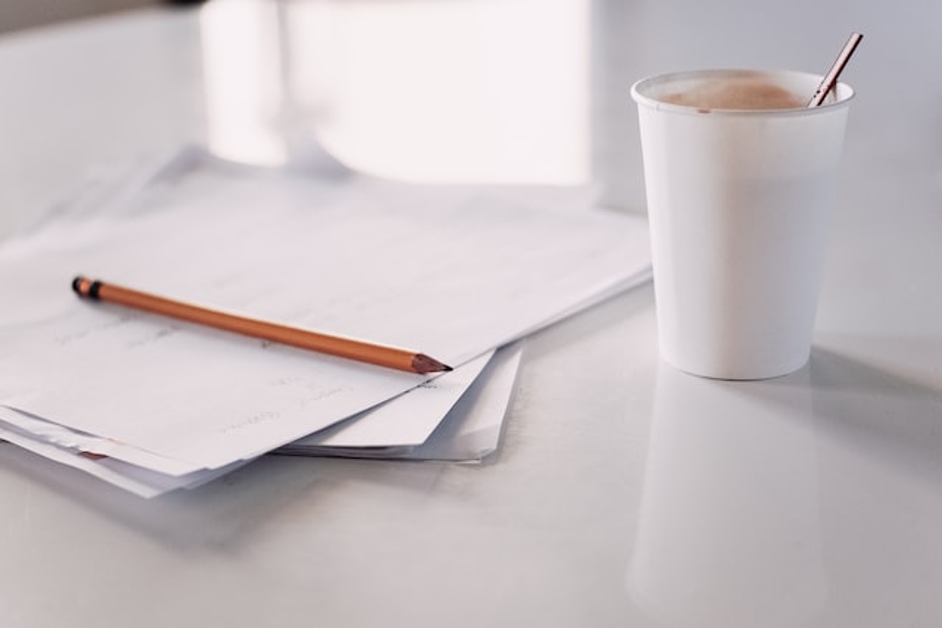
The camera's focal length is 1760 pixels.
- Does the white paper cup fit in 15 cm of space side to side?
A: No B: Yes
- B
- Estimate the camera's range to the white paper cup.
A: 287.1 cm B: 31.6 cm C: 65.9 cm D: 137.5 cm
- C
- How wide is the wooden pencil from the gripper's point of view, in centimeters?
- 0.6 cm
- From end to end, how long is the cup rim?
A: 26.0 cm B: 45.9 cm C: 8.3 cm D: 14.7 cm
- C
- Let me know the length of the wooden pencil.
A: 15.9 cm B: 4.2 cm C: 8.2 cm D: 30.8 cm
- A
- Longest visible extent of the white paper cup?
A: 19.4 cm B: 11.6 cm C: 32.5 cm D: 6.9 cm
- B
